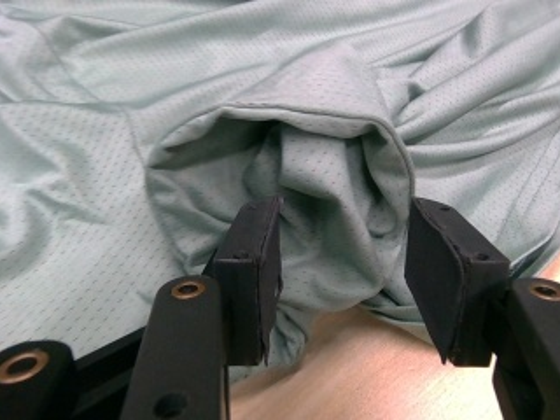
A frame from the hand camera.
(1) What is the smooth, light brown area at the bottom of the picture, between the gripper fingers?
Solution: A wood-look surface.
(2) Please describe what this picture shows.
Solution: Two black gripper fingers are positioned around a bunched fold of pale grey-green perforated fabric, which lies on a light wood-coloured surface.
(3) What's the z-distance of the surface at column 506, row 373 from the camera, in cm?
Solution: Depth: 6.5 cm.
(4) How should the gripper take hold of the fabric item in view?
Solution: Gently pinch a raised fold.
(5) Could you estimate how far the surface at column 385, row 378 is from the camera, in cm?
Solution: 11.5 cm.
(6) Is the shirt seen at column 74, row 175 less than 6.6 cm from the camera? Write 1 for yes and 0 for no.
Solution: 0
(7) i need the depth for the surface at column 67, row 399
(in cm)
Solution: Roughly 5.8 cm from the viewpoint.
